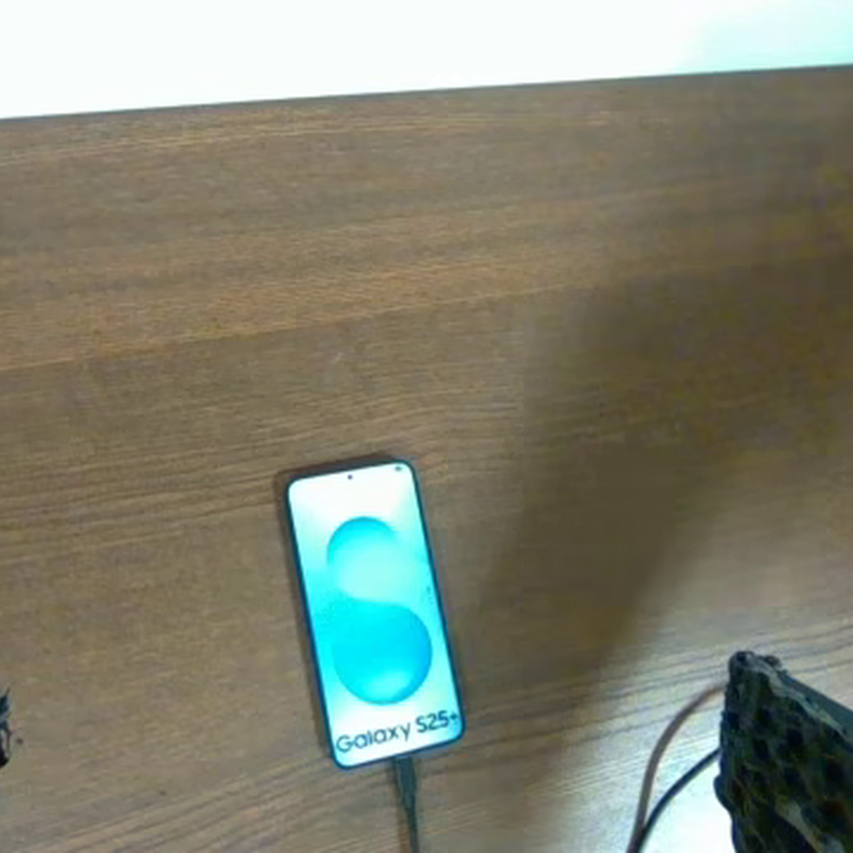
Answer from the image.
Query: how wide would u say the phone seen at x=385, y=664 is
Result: About 74 mm
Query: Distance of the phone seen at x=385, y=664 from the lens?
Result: About 420 mm
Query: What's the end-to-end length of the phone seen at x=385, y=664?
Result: About 159 mm
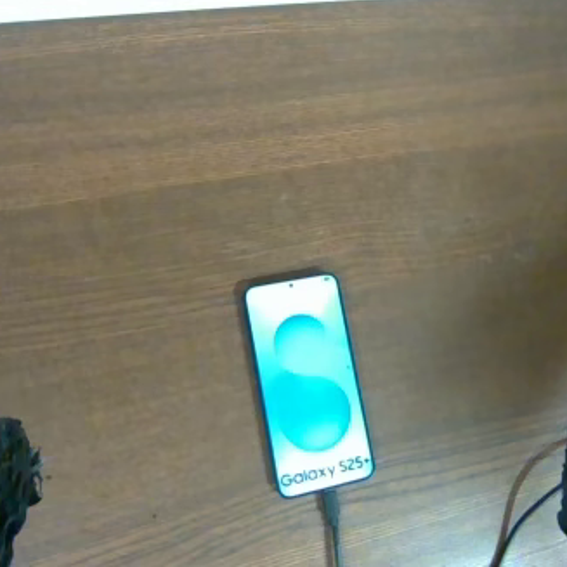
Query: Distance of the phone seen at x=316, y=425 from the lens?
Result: About 420 mm
